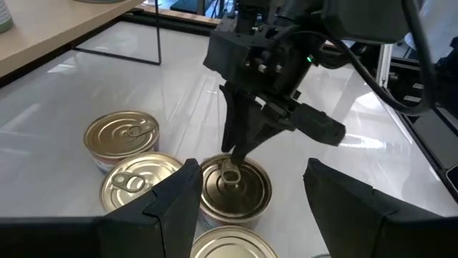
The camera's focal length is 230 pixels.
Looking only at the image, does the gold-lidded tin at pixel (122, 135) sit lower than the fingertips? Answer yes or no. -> no
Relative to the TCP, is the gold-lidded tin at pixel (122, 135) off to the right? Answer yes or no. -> no
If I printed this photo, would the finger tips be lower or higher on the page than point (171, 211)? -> higher
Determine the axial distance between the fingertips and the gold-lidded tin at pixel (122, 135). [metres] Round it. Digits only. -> 0.17
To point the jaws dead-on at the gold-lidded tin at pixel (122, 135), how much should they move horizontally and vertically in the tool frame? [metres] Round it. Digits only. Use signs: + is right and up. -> -0.14, -0.05
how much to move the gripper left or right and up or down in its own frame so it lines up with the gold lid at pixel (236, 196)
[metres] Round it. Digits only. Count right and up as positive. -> -0.01, -0.09
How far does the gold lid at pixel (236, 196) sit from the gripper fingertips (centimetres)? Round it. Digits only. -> 14
